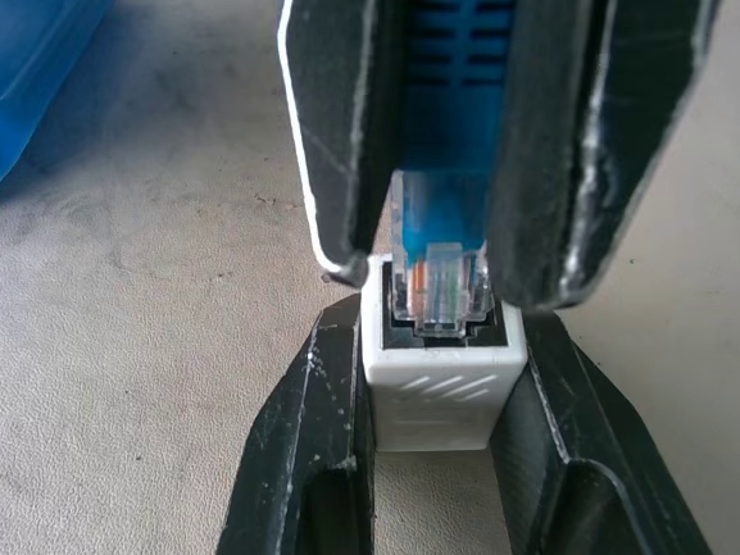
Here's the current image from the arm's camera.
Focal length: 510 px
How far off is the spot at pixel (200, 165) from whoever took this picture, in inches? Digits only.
5.0
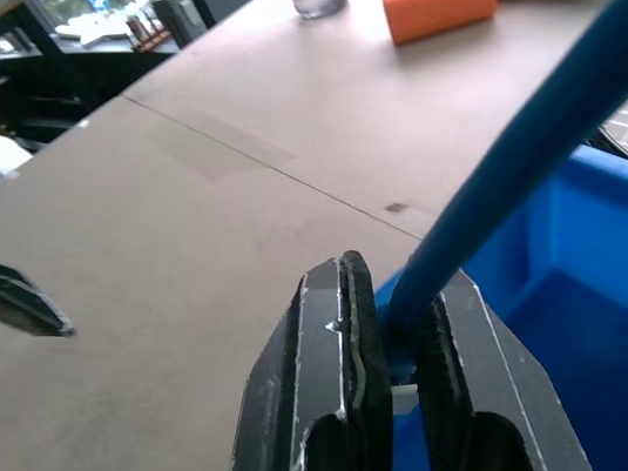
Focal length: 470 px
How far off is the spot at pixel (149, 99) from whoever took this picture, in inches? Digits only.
25.9
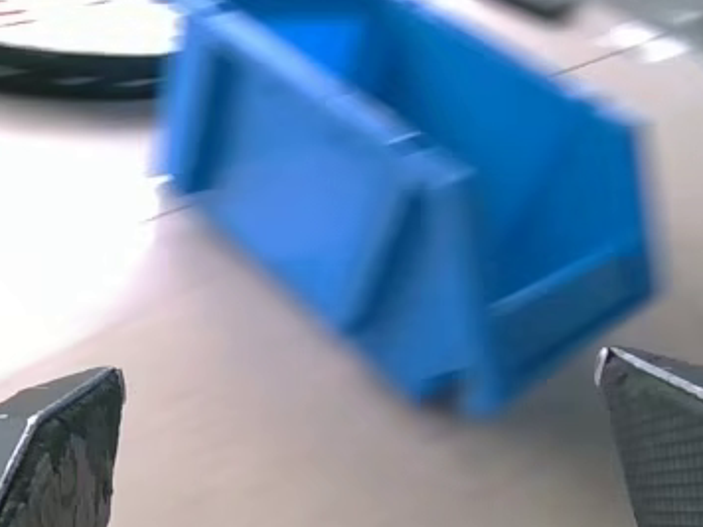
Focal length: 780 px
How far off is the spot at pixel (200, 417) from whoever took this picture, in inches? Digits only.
8.5
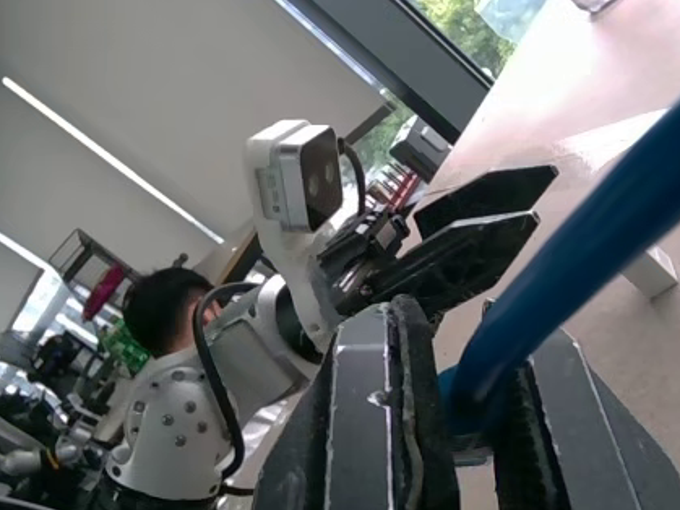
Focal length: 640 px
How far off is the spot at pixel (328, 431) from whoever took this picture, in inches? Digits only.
2.6
